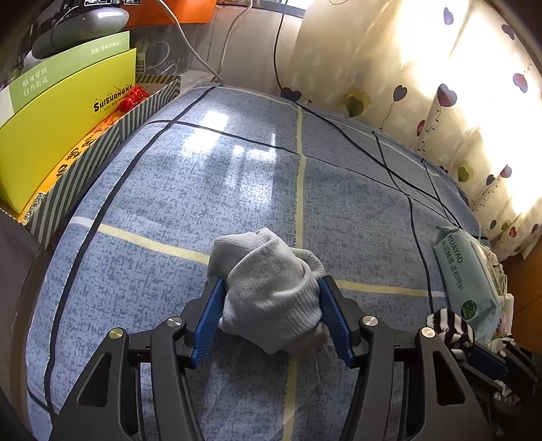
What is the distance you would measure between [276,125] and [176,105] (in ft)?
0.49

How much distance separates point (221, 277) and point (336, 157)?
0.782 ft

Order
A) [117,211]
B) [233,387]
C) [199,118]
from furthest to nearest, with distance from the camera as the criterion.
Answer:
[199,118] > [117,211] > [233,387]

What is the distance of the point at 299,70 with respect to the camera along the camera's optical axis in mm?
331

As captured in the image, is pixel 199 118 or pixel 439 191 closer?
pixel 199 118

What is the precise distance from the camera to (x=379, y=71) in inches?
11.58

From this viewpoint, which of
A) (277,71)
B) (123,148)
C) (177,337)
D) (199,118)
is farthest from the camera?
(277,71)

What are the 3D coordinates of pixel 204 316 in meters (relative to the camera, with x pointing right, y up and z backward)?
(-0.027, -0.036, -0.077)

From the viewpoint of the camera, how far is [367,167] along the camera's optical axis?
285mm

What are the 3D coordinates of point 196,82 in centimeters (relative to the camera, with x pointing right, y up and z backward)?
(-15.1, 30.1, -33.9)

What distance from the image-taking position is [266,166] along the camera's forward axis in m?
0.21

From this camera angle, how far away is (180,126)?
0.21m

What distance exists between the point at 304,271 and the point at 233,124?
0.22m

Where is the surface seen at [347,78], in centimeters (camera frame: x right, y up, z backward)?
(16.2, 30.8, -32.6)

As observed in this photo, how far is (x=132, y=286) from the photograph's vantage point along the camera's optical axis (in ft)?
0.36

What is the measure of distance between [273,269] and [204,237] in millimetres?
72

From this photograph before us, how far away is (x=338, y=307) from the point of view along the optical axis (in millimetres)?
82

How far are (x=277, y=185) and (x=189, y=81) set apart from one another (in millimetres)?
353

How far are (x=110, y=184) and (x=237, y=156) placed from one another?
13.0 centimetres

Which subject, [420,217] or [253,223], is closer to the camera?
[253,223]

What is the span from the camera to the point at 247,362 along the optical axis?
0.351ft

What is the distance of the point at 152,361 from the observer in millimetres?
50
